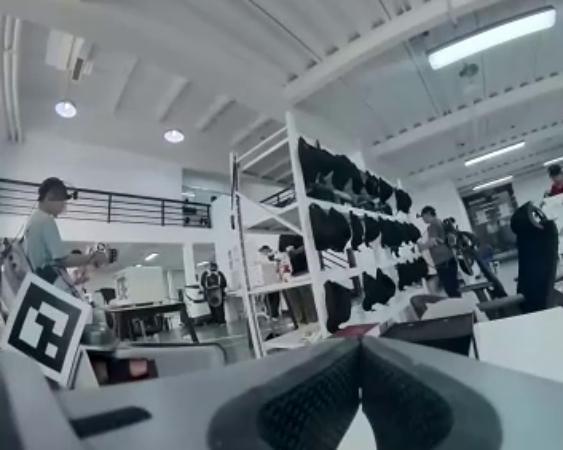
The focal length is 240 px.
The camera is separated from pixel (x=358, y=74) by 2.057m.
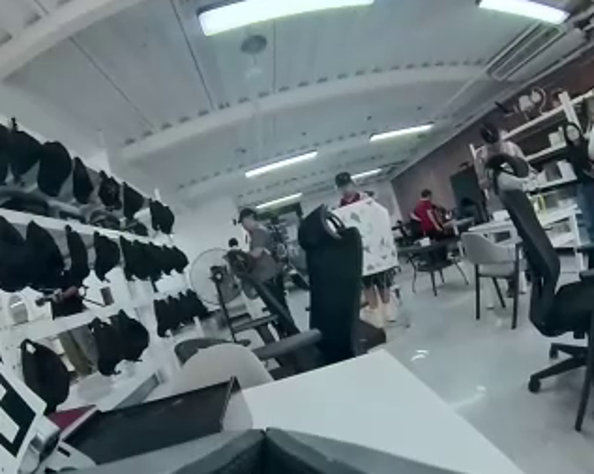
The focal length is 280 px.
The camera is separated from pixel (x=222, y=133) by 3.429m.
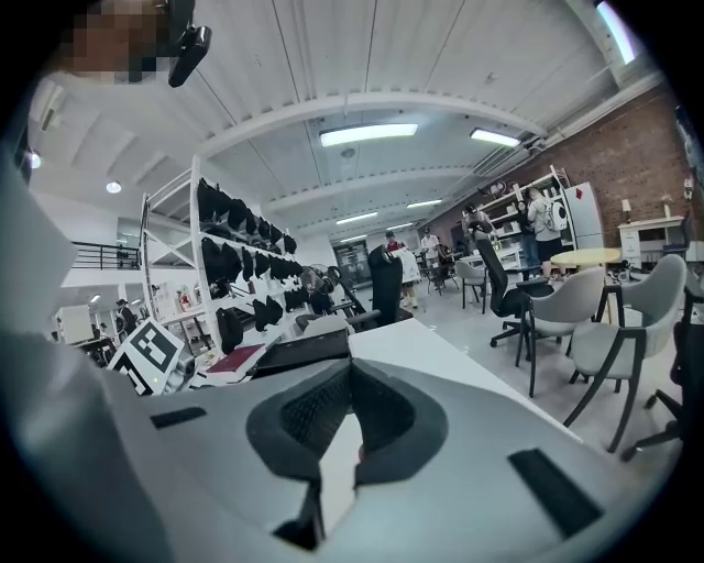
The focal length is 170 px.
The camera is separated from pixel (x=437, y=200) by 3.986m.
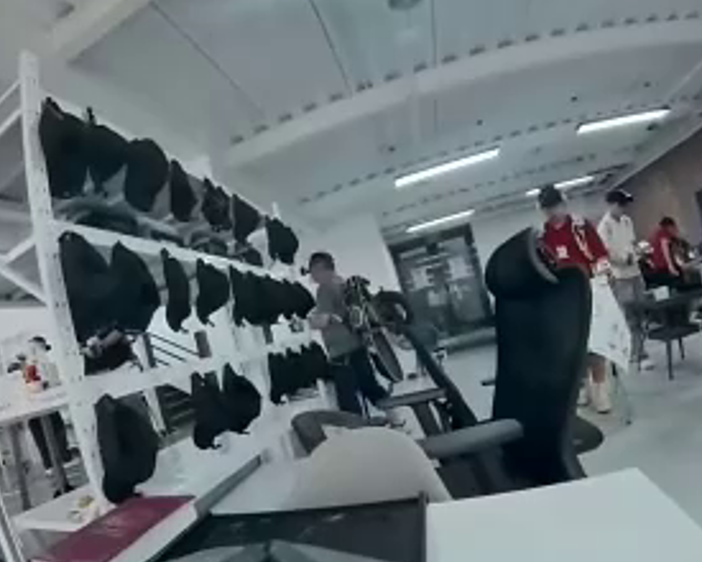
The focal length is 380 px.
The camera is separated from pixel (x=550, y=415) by 0.868m.
